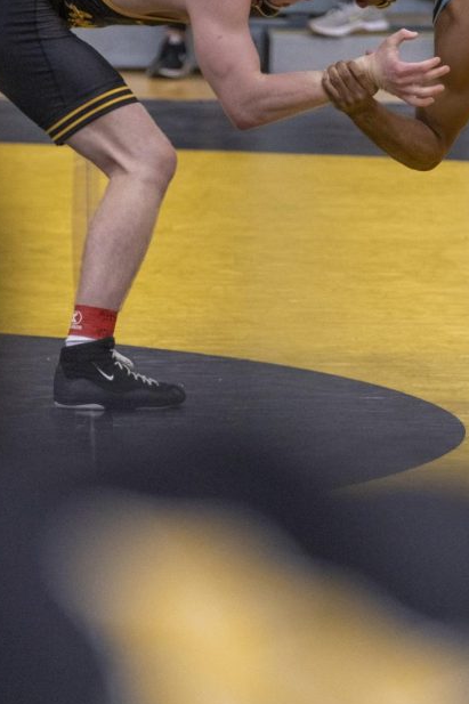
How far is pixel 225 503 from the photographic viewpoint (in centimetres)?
592

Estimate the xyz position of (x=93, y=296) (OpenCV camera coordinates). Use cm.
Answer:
(-27, -11, 691)

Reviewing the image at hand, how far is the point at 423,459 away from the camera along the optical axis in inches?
253

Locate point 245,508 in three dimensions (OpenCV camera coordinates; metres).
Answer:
(0.02, 0.25, 5.87)

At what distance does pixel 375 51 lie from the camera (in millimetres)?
5994

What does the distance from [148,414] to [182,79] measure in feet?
27.9

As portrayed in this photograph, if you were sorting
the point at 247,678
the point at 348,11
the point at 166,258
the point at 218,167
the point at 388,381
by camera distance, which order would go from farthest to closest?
the point at 348,11, the point at 218,167, the point at 166,258, the point at 388,381, the point at 247,678

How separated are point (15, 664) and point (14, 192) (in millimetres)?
6038

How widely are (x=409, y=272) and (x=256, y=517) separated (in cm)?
346

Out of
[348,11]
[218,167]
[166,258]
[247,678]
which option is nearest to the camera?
[247,678]

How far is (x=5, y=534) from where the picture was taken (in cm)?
555

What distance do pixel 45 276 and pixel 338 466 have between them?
8.91ft

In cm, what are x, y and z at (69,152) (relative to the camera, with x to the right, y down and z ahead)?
(-54, -65, 1177)

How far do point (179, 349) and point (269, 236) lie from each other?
2039 millimetres

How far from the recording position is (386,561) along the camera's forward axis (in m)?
5.40

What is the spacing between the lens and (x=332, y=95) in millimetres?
6075

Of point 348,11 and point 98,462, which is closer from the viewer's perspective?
point 98,462

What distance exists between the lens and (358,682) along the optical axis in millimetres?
4549

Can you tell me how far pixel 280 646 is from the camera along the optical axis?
4805 millimetres

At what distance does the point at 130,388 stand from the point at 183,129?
5.88 meters

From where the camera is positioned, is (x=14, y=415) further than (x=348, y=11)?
No

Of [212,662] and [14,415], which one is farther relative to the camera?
[14,415]

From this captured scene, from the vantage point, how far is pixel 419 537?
18.5ft
